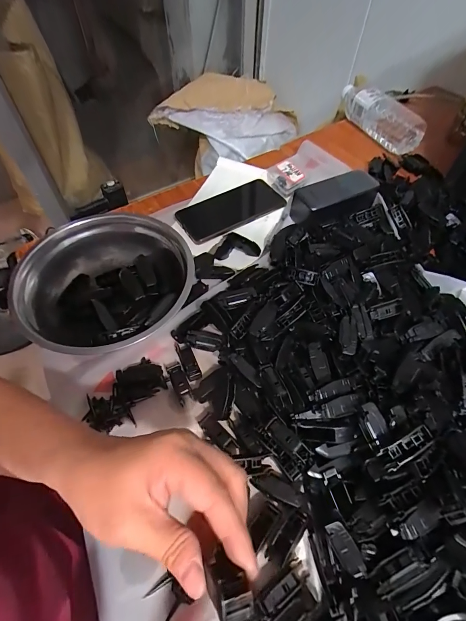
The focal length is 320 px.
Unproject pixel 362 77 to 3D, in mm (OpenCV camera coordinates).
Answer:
(301, -543, 746)

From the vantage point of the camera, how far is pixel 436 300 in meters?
0.375

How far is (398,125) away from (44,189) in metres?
1.237

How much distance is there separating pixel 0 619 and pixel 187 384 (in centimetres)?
21.2

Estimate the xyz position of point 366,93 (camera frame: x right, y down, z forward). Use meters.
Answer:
(0.249, -0.406, 0.597)

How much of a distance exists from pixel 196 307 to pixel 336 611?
309 mm

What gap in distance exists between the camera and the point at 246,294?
388mm

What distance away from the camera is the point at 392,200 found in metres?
0.500

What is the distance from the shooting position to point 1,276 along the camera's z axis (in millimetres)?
1095

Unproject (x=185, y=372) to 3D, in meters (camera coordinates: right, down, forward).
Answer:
(-0.053, 0.070, 0.360)

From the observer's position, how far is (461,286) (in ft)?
1.302

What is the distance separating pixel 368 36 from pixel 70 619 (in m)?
1.245

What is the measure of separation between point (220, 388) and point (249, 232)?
0.830ft

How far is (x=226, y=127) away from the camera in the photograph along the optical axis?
1.009 metres

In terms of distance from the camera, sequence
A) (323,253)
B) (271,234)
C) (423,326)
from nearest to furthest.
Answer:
(423,326) < (323,253) < (271,234)

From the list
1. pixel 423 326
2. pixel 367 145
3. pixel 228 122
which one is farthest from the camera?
pixel 228 122

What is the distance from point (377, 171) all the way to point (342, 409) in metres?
0.454

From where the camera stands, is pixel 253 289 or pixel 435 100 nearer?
pixel 253 289

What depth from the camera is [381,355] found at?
337 mm

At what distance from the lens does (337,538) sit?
249mm

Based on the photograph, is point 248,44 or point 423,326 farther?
point 248,44

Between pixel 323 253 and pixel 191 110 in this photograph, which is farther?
pixel 191 110

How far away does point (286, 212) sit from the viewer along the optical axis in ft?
1.664
